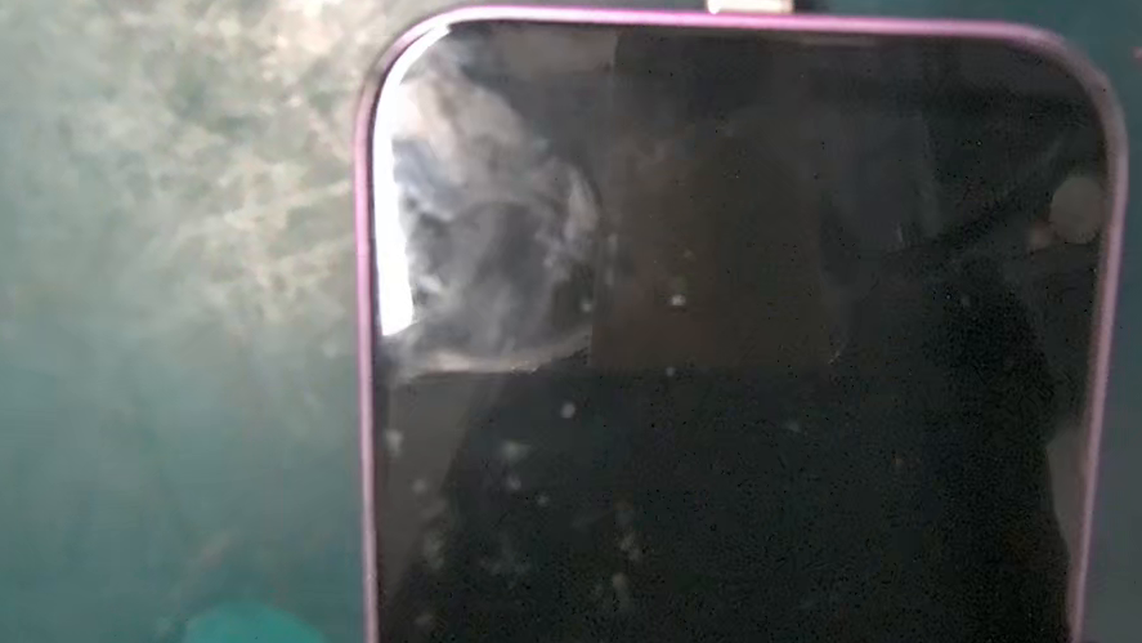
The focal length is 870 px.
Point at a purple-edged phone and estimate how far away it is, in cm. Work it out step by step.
Location: (738, 267)
Edges: (367, 506), (1088, 506)
Size in the image = 1088 - 367 = 721 px
Physical size: about 6.4 cm
Depth = focal length * physical size / size in the image = 870 * 6.4 / 721 = 7.7 cm
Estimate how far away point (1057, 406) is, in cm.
7.7
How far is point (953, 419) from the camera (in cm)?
7.7
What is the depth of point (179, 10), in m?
0.087
